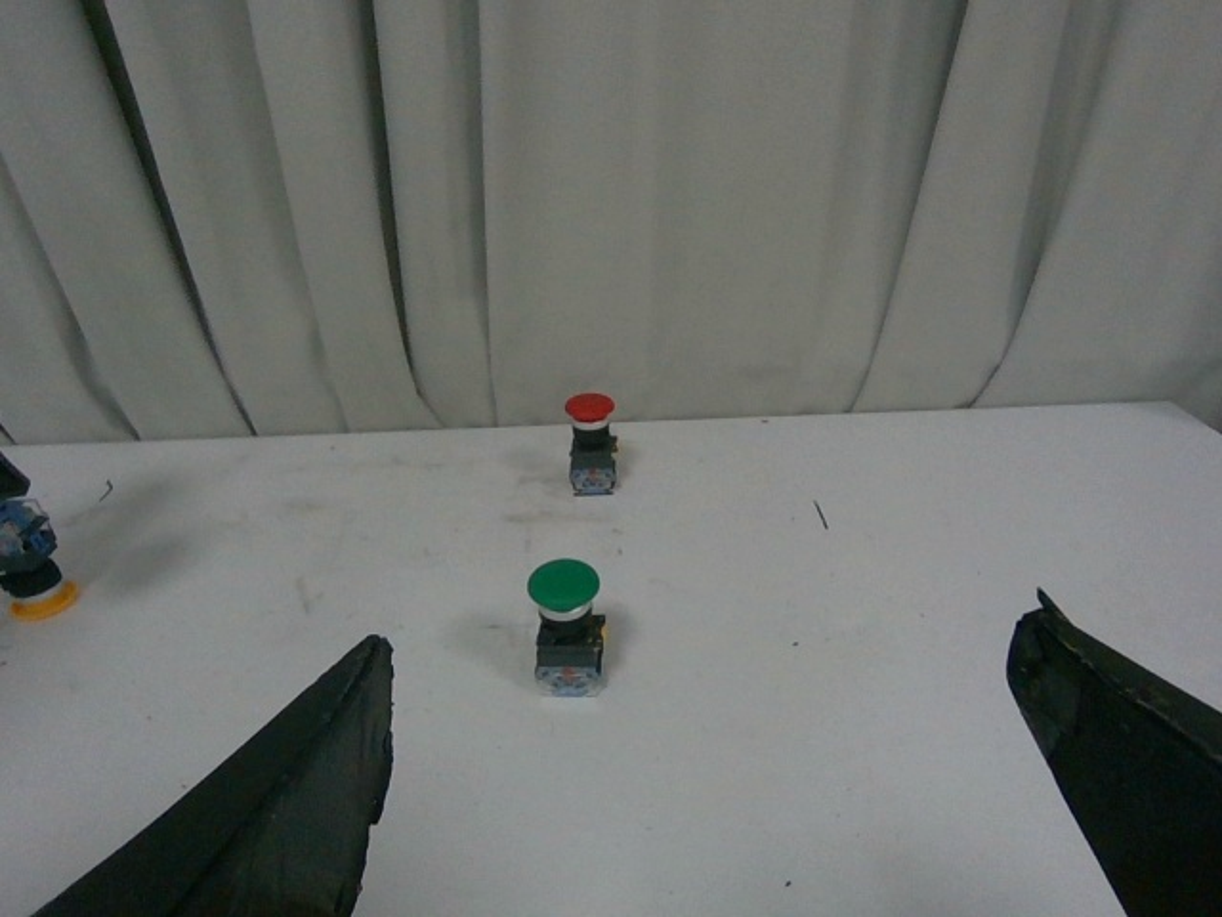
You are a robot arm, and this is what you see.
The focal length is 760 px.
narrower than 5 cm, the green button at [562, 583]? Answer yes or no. yes
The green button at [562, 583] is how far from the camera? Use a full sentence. The distance from the camera to the green button at [562, 583] is 39.9 cm.
